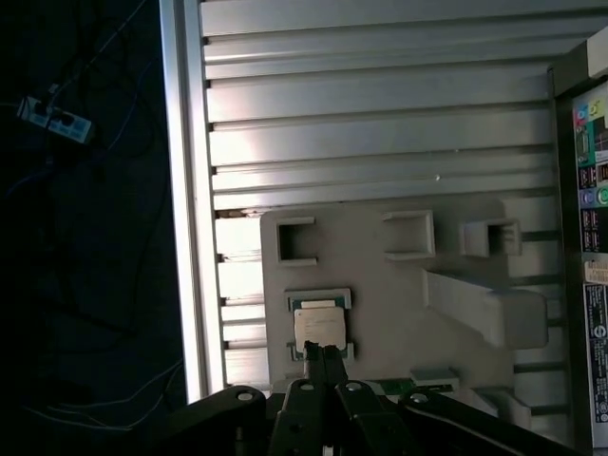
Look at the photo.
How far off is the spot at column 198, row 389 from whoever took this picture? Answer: 34.1 centimetres
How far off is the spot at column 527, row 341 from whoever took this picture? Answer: 19.4 centimetres
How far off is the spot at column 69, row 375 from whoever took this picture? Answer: 119.3 centimetres
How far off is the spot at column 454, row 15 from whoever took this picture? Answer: 33.7 centimetres
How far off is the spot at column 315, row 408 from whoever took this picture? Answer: 9.9 centimetres
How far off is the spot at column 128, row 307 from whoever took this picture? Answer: 118.3 centimetres
